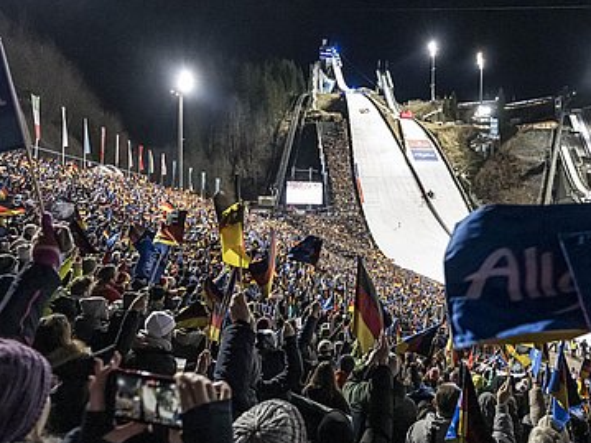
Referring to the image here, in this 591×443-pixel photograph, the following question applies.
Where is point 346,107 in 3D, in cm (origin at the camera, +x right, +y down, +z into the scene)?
(550, -1205, 6643)

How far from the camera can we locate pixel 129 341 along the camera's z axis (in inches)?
195

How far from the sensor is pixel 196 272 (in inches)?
529

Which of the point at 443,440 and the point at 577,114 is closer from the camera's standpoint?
the point at 443,440

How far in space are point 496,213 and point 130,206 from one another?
26557 mm

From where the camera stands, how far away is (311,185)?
4990 cm

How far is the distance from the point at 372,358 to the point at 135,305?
2018 mm

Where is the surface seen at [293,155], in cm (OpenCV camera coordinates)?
(-5, -610, 5827)

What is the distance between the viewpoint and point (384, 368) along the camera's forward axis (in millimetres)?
4666

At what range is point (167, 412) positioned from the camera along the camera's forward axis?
71.1 inches

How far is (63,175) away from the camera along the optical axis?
1184 inches

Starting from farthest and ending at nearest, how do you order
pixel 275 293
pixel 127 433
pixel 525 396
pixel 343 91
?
pixel 343 91
pixel 275 293
pixel 525 396
pixel 127 433

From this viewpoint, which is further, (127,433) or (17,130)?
(17,130)

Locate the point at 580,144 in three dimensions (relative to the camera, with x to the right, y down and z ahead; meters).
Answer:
(26.25, -7.14, 56.12)

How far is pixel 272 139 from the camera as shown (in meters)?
75.4

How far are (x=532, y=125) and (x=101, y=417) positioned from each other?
6942 cm

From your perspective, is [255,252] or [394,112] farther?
[394,112]

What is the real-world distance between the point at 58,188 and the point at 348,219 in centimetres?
2239

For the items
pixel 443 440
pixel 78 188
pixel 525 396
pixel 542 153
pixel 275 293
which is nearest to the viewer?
pixel 443 440

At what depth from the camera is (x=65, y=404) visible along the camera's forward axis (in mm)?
3199

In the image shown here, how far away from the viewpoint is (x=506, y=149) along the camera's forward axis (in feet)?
205

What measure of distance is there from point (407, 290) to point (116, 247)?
48.9ft

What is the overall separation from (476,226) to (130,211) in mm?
23819
